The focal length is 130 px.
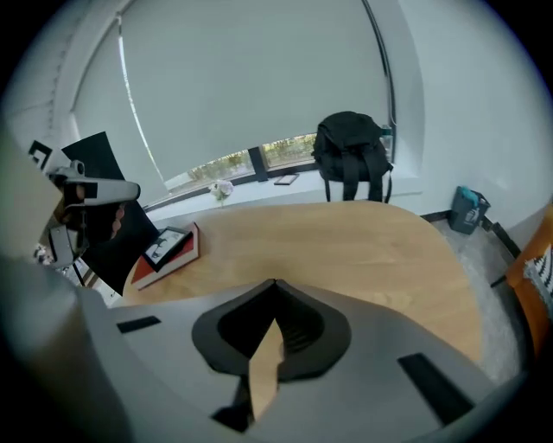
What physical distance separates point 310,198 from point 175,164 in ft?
3.176

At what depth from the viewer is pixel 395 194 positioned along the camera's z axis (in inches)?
22.35

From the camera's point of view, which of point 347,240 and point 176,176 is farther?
point 176,176

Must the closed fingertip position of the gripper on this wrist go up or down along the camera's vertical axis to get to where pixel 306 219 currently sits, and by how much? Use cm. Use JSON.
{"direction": "up", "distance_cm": 5.3}

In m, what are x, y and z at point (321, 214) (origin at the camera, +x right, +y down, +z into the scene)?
(0.118, -0.014, 0.346)

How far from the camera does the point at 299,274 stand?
0.227m

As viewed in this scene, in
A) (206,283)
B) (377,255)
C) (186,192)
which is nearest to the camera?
(377,255)

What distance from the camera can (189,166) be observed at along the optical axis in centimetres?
78.2

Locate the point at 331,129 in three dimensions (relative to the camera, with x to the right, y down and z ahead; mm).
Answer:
(248, -423, 518)

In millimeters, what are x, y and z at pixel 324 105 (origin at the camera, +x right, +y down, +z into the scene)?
(243, -605, 540)

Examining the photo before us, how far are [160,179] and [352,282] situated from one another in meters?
1.373

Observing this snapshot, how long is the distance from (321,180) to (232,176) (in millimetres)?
668

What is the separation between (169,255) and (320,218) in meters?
0.417

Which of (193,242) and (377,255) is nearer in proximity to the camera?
(377,255)

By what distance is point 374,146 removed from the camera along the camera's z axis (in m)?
0.494

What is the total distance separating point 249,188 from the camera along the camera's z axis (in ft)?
2.689

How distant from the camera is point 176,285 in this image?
10.18 inches

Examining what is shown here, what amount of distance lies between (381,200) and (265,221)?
2.003 feet

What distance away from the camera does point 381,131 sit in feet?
1.560

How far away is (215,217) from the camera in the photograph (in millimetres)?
485

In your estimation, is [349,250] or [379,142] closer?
[349,250]

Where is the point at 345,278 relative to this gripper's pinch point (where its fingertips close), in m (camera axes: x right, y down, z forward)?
(0.120, 0.047, 0.091)

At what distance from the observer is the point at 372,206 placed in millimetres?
317

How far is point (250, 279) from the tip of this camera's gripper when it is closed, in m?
0.158

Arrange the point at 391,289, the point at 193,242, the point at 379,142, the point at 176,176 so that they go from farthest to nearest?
the point at 176,176 → the point at 379,142 → the point at 193,242 → the point at 391,289

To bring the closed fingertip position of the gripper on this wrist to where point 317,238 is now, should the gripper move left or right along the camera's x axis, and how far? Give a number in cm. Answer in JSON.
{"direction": "right", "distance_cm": 9.4}

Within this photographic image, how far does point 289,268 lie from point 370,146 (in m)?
0.652
